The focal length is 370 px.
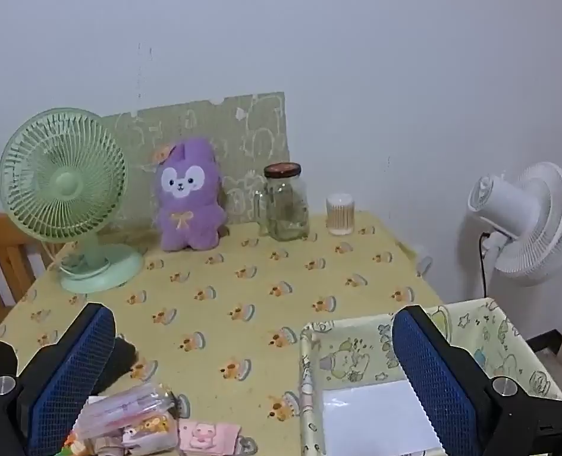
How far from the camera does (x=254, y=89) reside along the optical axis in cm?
70.8

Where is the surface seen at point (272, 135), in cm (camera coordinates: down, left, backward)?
(-19.2, 1.6, -75.1)

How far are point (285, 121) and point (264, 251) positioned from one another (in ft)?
0.90

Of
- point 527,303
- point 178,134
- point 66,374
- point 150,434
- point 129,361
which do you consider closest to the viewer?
point 66,374

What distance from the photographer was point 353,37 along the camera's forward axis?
68.2 centimetres

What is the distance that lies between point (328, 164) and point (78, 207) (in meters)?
0.51

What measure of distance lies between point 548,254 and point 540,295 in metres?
0.58

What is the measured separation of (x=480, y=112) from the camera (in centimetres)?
76.6

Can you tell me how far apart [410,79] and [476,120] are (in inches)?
8.13

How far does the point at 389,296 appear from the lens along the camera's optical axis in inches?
20.02

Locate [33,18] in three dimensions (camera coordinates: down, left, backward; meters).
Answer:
(-0.460, 0.541, -0.571)

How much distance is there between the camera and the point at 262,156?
766 millimetres

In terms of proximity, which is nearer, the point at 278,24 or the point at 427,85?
the point at 278,24

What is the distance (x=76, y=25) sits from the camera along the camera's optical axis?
0.60 metres

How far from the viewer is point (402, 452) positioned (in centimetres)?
26.6

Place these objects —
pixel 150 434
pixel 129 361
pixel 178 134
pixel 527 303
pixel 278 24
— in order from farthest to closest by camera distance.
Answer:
pixel 527 303, pixel 178 134, pixel 278 24, pixel 129 361, pixel 150 434

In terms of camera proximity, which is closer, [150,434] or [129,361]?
[150,434]

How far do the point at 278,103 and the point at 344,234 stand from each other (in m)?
0.30

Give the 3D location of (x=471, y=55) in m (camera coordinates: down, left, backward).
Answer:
(-0.396, -0.458, -0.712)

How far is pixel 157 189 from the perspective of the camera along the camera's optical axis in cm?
70.6

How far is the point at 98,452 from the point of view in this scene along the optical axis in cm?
26.6

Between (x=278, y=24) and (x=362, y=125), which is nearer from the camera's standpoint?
(x=278, y=24)

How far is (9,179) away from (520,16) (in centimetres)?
115.2
